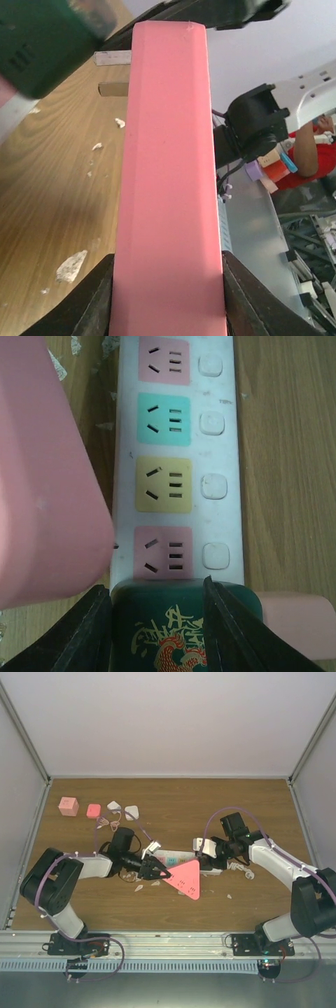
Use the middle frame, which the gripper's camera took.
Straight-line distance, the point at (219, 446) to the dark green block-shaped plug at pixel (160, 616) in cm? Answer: Just about 11.6 centimetres.
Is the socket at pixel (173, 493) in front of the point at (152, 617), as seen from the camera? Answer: No.
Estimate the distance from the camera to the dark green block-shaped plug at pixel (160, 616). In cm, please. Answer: I'd say 9.3 centimetres.
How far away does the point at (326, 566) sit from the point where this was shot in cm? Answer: Around 20.8 centimetres.
